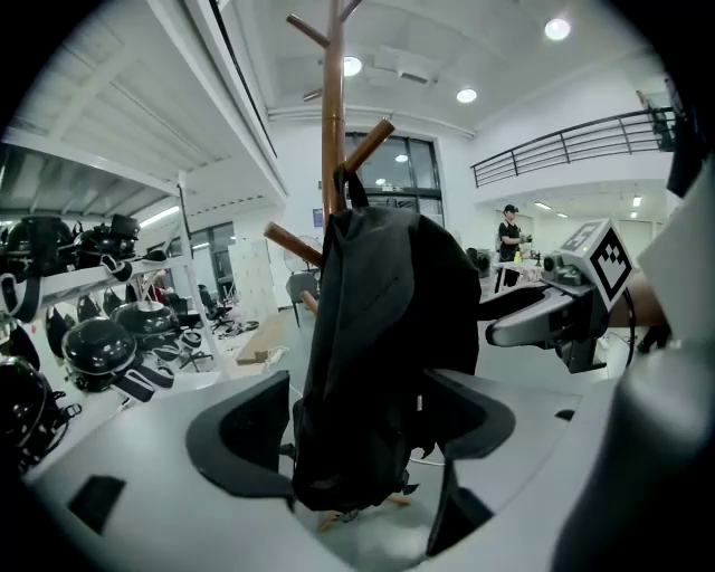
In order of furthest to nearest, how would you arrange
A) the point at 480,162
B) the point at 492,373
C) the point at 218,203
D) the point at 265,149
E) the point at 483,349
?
the point at 480,162, the point at 218,203, the point at 265,149, the point at 483,349, the point at 492,373

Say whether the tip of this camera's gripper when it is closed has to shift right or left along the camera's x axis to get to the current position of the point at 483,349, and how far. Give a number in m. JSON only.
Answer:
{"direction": "right", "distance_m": 1.263}

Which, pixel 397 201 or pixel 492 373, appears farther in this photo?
pixel 397 201

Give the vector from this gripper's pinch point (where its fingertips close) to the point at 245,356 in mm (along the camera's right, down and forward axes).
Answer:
(-1690, 994, 2013)

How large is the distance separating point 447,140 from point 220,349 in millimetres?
8248

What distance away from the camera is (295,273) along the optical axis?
92.80 inches

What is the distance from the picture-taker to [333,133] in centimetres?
17.9

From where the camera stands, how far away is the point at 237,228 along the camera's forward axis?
3641mm

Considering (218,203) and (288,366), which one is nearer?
(288,366)

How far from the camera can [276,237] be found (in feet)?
0.542

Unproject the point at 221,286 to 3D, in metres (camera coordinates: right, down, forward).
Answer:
(-3.945, 0.001, 4.087)

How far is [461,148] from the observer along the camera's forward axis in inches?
165.63

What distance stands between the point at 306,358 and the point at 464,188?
632.4cm

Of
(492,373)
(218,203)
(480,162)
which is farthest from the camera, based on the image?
(480,162)

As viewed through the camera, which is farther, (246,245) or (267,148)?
(246,245)

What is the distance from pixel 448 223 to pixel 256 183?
521.0cm

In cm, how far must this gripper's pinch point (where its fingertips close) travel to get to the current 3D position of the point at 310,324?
283.6

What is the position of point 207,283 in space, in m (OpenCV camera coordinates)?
(-4.308, -0.095, 3.855)

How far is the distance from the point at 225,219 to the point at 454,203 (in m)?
6.598

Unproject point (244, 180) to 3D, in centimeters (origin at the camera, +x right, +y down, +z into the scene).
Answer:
(-206.0, -191.5, 239.5)

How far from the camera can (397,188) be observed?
453.1cm

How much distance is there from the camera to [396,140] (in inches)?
166.49

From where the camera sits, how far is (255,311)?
3.733 meters

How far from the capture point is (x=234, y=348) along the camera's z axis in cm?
252.8

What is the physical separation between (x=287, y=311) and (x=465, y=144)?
768.2cm

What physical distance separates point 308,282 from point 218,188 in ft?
9.144

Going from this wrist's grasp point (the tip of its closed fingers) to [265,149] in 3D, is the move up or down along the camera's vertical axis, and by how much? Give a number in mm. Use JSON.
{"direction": "up", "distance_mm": 2024}
